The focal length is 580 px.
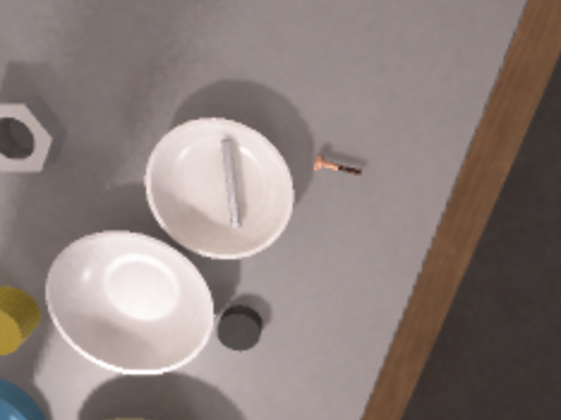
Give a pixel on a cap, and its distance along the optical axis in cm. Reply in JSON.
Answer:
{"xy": [240, 327], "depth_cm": 39.5}

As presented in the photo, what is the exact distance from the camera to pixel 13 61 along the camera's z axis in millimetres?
364

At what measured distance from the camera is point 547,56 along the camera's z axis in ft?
3.68

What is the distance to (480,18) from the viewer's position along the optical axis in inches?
12.73

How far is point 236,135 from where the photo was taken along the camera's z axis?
0.35 meters

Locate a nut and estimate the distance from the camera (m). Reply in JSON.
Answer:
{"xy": [8, 147], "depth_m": 0.371}

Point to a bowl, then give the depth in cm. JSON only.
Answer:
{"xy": [202, 188], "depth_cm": 37.3}

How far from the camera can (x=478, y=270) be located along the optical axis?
1.21 m

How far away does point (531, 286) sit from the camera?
3.053 ft
